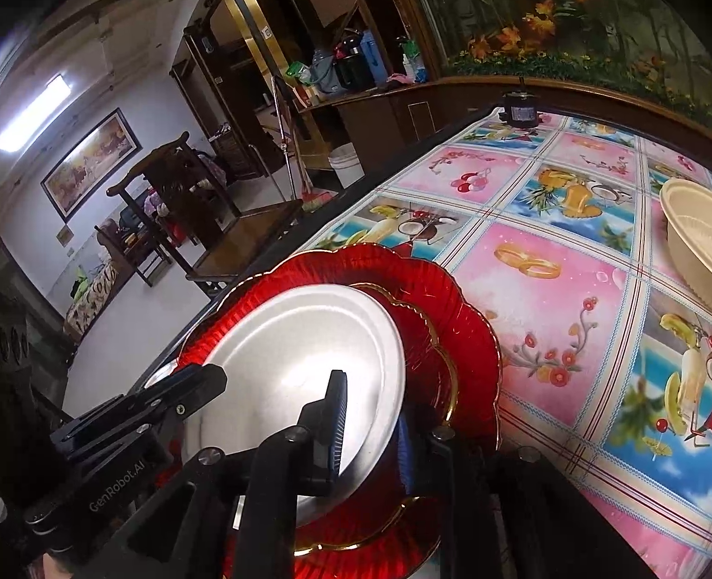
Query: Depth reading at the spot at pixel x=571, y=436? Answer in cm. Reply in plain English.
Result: The camera is 9.9 centimeters from the spot at pixel x=571, y=436.
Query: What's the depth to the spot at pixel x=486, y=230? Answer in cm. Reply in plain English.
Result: The spot at pixel x=486, y=230 sits about 22.0 centimeters away.
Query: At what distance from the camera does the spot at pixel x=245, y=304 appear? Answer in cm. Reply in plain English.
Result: That's 20.0 centimeters.
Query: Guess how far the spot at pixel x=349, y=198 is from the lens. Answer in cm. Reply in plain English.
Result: The spot at pixel x=349, y=198 sits about 34.6 centimeters away.
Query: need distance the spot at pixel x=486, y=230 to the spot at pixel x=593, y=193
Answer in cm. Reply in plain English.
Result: The distance is about 14.2 centimeters.
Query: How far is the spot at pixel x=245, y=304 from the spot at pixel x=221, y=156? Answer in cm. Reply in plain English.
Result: Around 444.0 centimeters, point to point.
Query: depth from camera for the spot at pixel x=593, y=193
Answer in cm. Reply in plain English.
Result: Around 20.5 centimeters.
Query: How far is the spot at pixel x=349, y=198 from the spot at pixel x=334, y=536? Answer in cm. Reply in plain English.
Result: Looks like 33.9 centimeters.
